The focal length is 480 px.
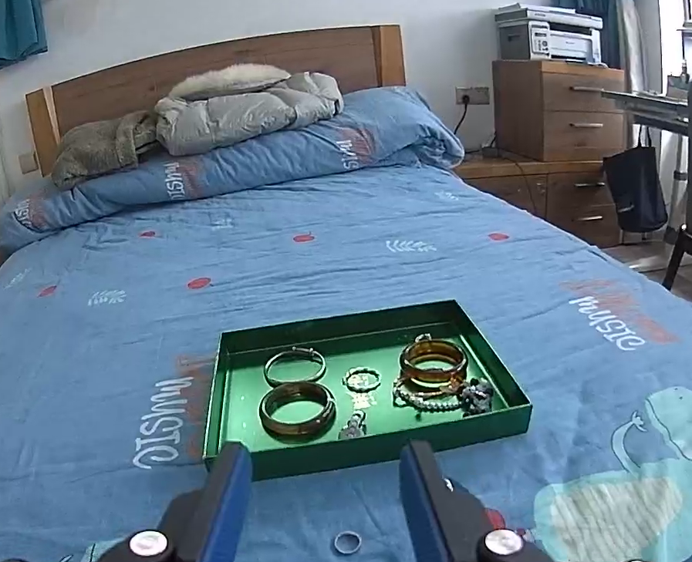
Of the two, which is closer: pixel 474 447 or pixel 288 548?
pixel 288 548

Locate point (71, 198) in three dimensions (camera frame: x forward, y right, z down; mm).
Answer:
(1301, -858, -280)

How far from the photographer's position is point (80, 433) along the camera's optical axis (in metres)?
0.46

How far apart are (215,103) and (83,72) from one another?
76.8 cm

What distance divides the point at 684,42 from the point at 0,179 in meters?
3.04

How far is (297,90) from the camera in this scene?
1517 millimetres

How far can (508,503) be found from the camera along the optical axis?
1.124 feet

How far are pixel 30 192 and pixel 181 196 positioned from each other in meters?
0.57

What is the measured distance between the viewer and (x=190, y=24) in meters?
1.66

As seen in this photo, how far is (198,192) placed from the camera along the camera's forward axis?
1.38 m

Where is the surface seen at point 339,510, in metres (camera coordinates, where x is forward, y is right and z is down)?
(0.355, -0.004, 0.187)

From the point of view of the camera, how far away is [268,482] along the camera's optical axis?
0.39 meters

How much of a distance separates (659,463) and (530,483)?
136mm

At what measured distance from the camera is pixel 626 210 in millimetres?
1687

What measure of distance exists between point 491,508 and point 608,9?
2.37m

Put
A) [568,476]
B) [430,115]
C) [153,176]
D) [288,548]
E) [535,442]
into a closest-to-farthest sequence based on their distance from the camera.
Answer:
[288,548]
[568,476]
[535,442]
[153,176]
[430,115]

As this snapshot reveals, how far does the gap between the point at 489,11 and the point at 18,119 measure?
7.075ft

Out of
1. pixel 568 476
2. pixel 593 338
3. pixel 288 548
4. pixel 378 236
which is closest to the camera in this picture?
pixel 288 548

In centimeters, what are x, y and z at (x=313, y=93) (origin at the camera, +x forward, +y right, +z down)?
(150.8, -10.3, -63.3)

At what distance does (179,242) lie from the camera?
104.7 centimetres

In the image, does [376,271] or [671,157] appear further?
[671,157]

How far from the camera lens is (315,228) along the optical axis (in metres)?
1.04

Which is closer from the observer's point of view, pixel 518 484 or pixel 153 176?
pixel 518 484
